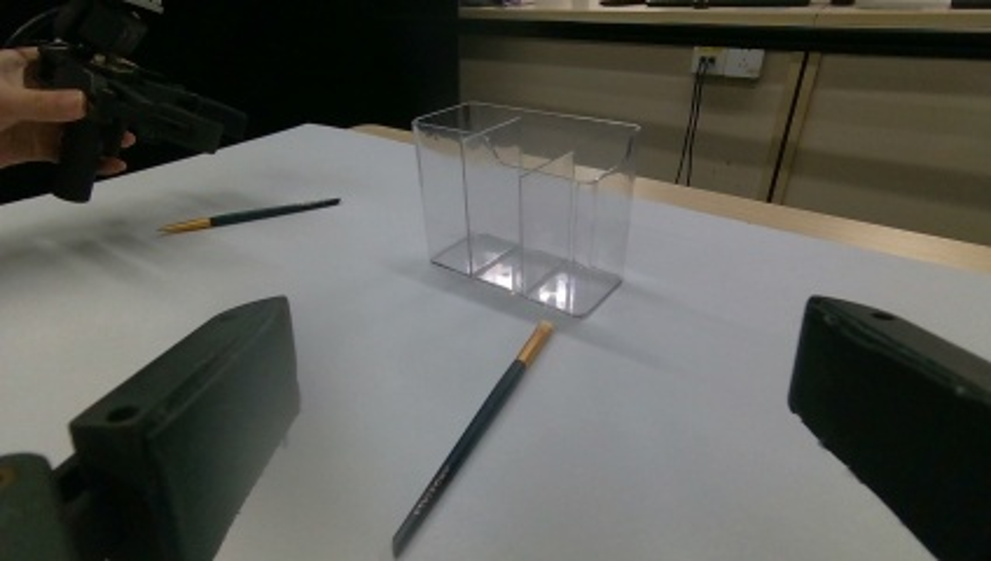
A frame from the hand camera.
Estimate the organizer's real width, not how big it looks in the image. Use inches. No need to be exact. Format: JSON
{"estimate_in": 5}
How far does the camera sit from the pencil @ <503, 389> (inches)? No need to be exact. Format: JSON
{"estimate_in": 10}
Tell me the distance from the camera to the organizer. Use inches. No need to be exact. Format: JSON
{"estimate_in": 11}
